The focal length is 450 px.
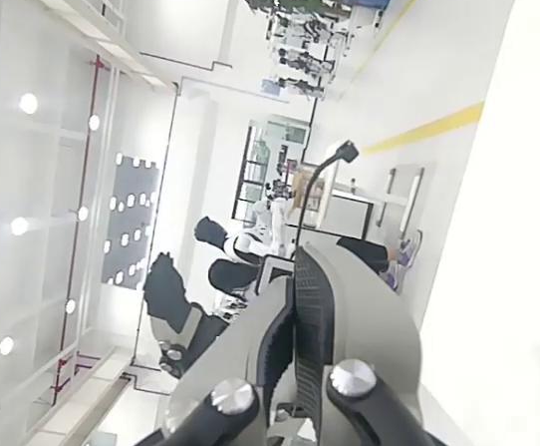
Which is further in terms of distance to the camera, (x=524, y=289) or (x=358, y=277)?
(x=524, y=289)

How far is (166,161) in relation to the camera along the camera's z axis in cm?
728.4

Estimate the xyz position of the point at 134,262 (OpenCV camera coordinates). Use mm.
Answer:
(-2149, 694, 7207)

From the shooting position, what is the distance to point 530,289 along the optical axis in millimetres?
430

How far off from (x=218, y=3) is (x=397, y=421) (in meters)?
7.643

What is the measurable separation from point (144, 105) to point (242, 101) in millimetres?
1541

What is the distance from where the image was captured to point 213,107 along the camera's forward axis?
7.232 metres

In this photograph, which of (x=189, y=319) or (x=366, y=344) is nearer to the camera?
(x=366, y=344)

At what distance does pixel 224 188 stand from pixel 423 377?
264.88 inches

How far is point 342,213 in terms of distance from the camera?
3.726 meters

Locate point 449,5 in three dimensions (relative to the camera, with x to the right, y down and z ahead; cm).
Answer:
(121.0, -141.9, 306.0)

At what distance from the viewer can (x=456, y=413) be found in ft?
1.645

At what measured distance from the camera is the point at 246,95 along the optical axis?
7191mm

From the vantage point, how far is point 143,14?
714.5 centimetres

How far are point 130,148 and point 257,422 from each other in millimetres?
7647

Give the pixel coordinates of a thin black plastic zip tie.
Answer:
(348, 153)

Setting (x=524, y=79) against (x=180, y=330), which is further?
(x=524, y=79)

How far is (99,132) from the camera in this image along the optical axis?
284.87 inches
